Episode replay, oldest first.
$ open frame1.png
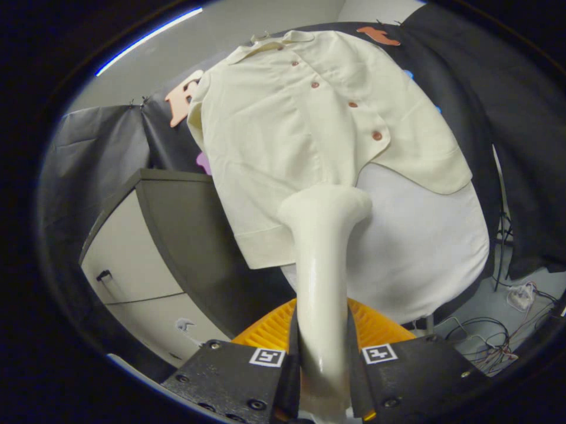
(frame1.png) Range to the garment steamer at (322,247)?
Estimated at 0.135 m.

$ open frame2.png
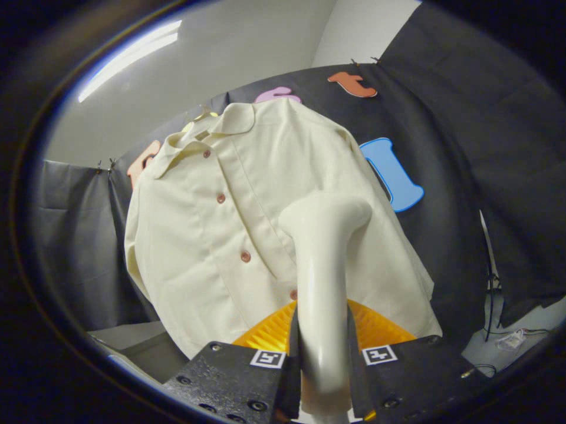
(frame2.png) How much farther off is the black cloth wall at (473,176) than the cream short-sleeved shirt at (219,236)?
0.229 m more distance.

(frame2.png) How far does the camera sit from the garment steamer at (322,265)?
The garment steamer at (322,265) sits about 0.126 m away.

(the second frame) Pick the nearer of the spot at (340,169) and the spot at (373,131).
It's the spot at (340,169).

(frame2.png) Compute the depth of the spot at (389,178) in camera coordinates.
0.553 m from the camera.

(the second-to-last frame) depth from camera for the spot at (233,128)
Roughly 0.293 m.

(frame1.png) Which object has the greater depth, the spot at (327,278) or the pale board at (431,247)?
I think the pale board at (431,247).

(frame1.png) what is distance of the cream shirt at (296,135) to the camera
About 0.267 m from the camera.

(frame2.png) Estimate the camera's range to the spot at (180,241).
0.259 m from the camera.

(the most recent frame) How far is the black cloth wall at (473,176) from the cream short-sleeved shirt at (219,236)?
roughly 0.881 m

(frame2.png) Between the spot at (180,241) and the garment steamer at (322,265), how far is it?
Around 0.225 m.

